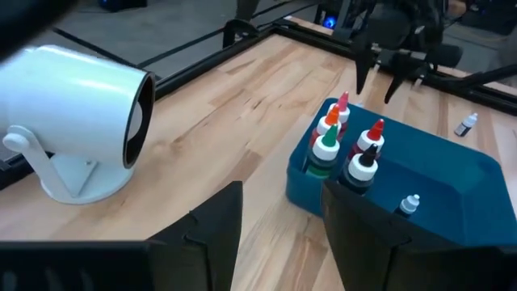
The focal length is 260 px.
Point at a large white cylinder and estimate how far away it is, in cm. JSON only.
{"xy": [73, 94], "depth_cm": 22.4}
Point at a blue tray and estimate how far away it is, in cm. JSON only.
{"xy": [437, 170], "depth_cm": 40.7}
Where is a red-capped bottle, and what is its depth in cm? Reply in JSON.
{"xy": [370, 137], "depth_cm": 30.3}
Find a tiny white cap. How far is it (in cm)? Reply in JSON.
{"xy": [409, 202], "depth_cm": 31.8}
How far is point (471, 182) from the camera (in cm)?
38.5
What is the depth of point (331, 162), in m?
0.292
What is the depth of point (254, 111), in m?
0.483
